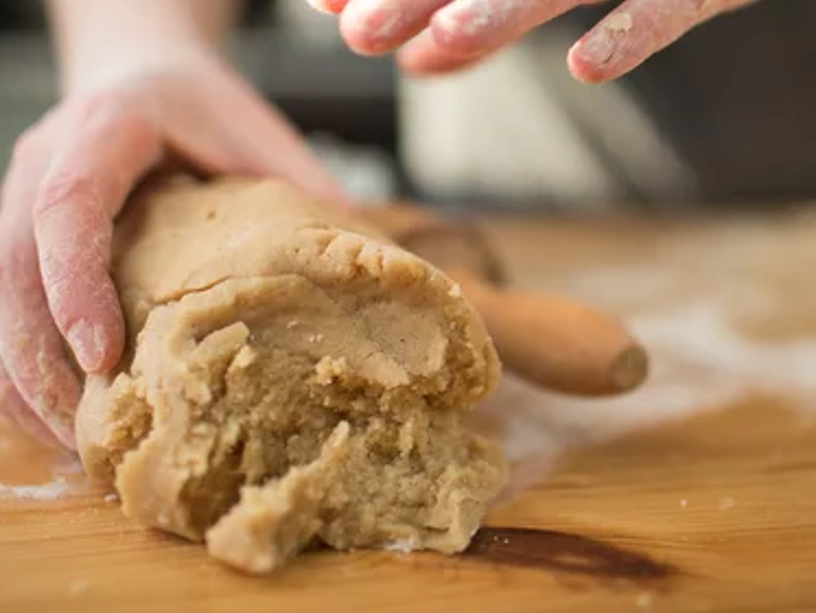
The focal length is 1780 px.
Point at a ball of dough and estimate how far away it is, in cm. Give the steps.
Position in the image: (287, 379)
Opposite edges: (112, 270), (488, 502)
Size in the image = sqrt((488 - 112)^2 + (502 - 270)^2) = 442 px
Real size ≈ 11.4 cm
Depth = focal length * real size / size in the image = 1780 * 11.4 / 442 = 45.9 cm
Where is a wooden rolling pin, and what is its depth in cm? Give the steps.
Position in the image: (521, 314)
Opposite edges: (366, 206), (631, 388)
Size in the image = sqrt((631 - 366)^2 + (388 - 206)^2) = 321 px
Real size ≈ 9.5 cm
Depth = focal length * real size / size in the image = 1780 * 9.5 / 321 = 52.7 cm
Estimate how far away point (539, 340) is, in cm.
52.5
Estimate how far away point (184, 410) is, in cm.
44.5
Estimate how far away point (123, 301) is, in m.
0.478
